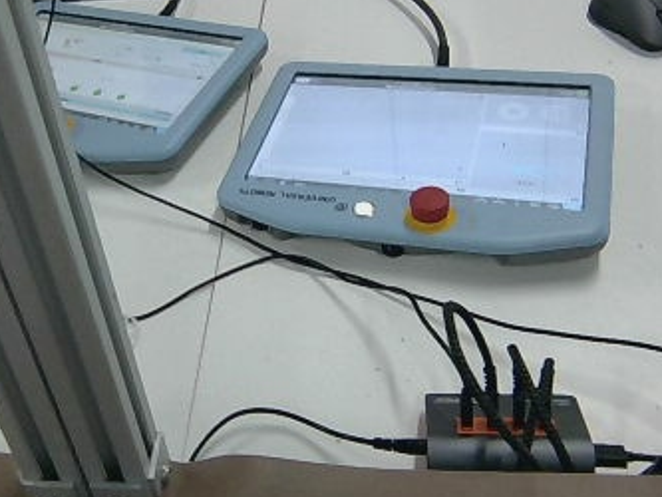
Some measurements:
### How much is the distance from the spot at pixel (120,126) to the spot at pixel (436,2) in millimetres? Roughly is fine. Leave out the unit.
288

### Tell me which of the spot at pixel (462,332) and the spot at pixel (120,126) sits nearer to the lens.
spot at pixel (462,332)

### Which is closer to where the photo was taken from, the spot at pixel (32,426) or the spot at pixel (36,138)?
spot at pixel (36,138)

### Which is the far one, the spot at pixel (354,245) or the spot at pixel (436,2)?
spot at pixel (436,2)

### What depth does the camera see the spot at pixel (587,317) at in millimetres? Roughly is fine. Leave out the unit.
592

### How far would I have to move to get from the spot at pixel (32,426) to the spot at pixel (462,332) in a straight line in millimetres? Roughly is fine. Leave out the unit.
268

